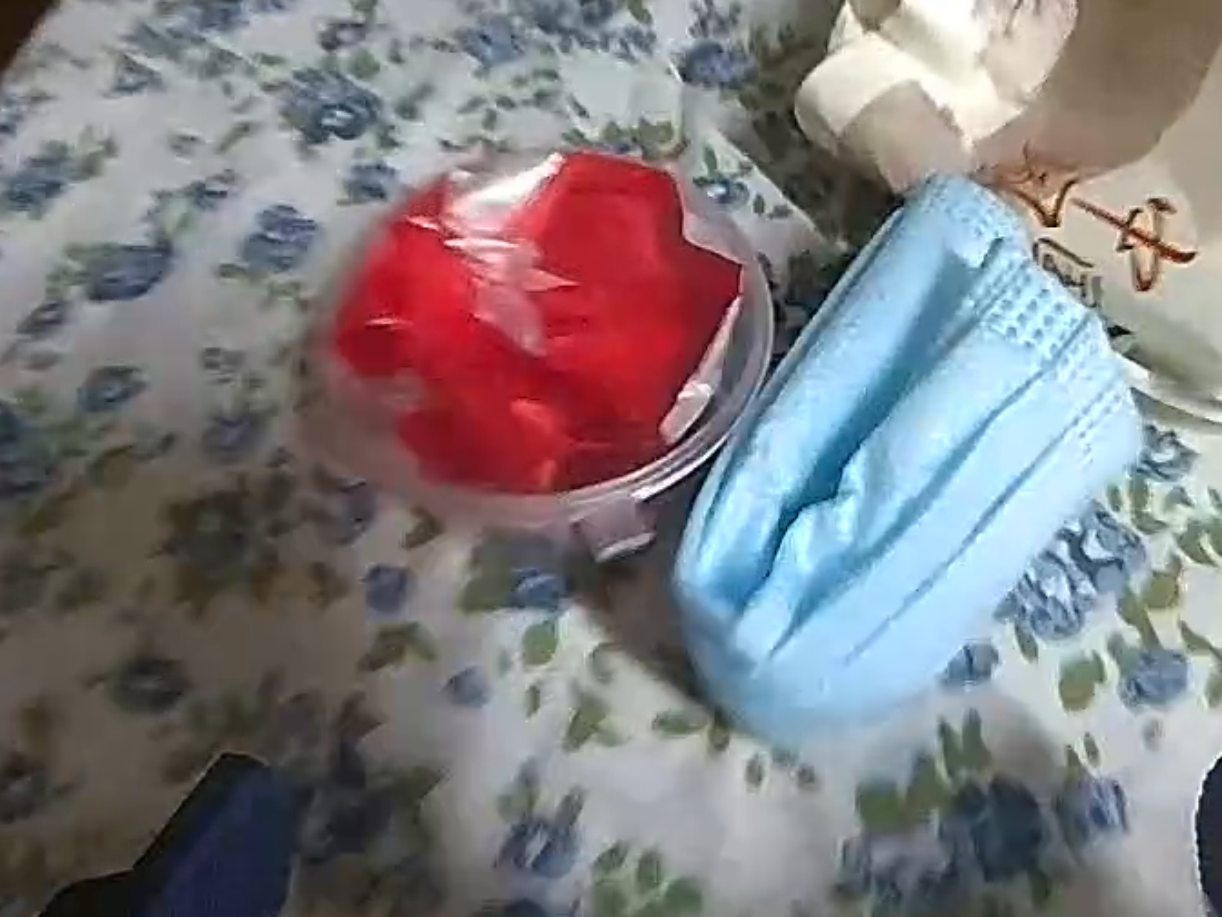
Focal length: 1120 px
**Question:** From the camera's perspective, is 'to the right of the blue mask' a wrong description of where the red wrapper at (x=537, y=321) is?
**Answer:** Yes.

**Question:** Suppose the frame gets spun around a half turn. Would the red wrapper then be to the right or left of the blue mask?
**Answer:** Right.

